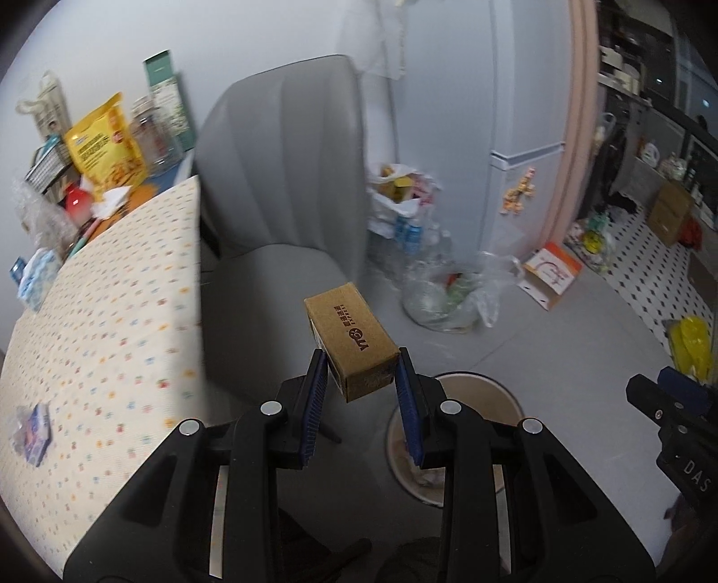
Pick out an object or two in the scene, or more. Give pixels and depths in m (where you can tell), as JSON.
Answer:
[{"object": "small blue packet", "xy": [34, 431]}, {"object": "table", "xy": [112, 323]}, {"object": "grey chair", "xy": [278, 189], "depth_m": 0.634}, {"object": "bin", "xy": [507, 404], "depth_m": 0.411}, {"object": "small cardboard box", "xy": [351, 340], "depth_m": 0.116}]

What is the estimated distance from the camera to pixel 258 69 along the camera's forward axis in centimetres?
64.7

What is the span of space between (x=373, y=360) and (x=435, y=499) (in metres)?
0.402

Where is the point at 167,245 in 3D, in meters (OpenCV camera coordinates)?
(-0.237, -0.052, 0.281)

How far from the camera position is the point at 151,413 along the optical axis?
139mm

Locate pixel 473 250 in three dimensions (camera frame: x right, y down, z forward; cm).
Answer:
(42.7, -13.9, 96.0)

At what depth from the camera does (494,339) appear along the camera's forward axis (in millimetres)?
928

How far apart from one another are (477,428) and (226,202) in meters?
0.741

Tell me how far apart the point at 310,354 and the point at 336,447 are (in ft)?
1.511

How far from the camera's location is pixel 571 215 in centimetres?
92.1

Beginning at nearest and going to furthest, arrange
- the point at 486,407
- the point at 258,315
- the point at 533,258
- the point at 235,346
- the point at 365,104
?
1. the point at 486,407
2. the point at 235,346
3. the point at 258,315
4. the point at 365,104
5. the point at 533,258

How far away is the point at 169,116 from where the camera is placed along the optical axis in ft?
1.827

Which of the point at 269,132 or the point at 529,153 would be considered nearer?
the point at 269,132

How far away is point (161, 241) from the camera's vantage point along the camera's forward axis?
29.0 centimetres

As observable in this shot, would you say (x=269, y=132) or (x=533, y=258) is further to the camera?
(x=533, y=258)

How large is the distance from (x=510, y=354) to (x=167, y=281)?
1.020 metres

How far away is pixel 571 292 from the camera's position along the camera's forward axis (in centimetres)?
98.9

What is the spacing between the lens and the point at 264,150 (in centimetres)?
58.2
